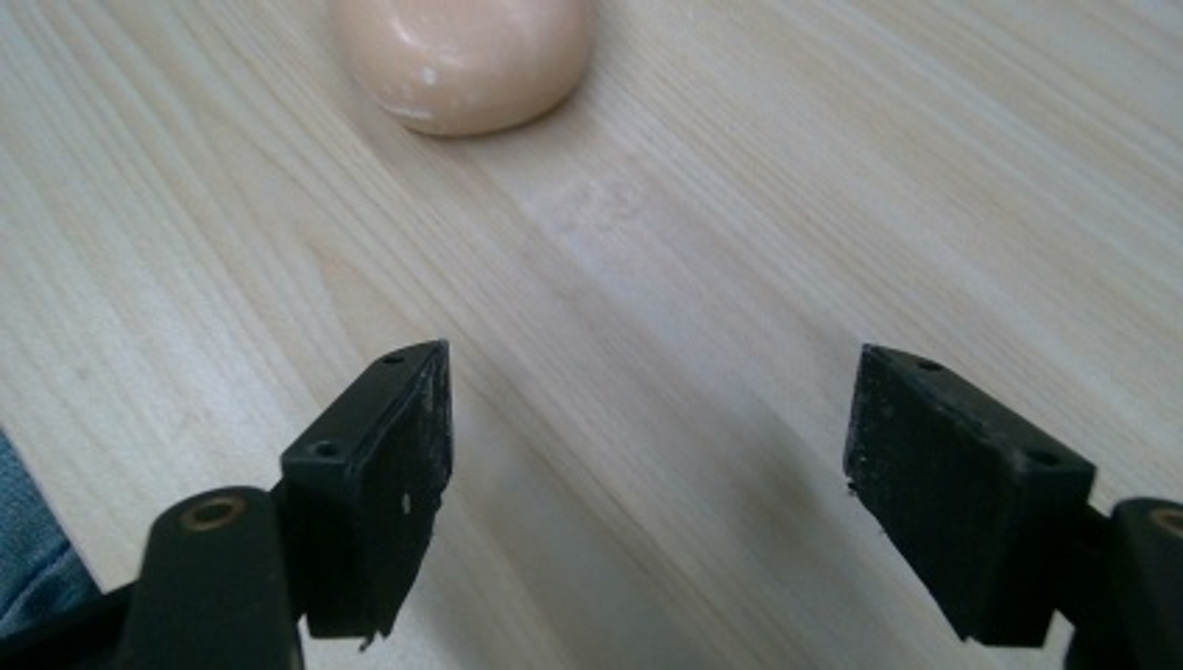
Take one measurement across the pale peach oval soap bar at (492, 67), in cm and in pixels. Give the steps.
True size ≈ 4.9 cm
Edges: (352, 67), (584, 67)
Size in the image = 584 - 352 = 232 px
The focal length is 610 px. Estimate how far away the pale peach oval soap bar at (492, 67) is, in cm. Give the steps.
Distance = focal length · true size / size in the image = 610 · 4.9 / 232 = 12.9 cm
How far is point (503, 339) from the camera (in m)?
0.12
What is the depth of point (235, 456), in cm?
11.8
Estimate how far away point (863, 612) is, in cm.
11.0
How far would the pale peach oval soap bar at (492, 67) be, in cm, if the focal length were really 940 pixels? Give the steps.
Distance = focal length · true size / size in the image = 940 · 4.9 / 232 = 19.9 cm
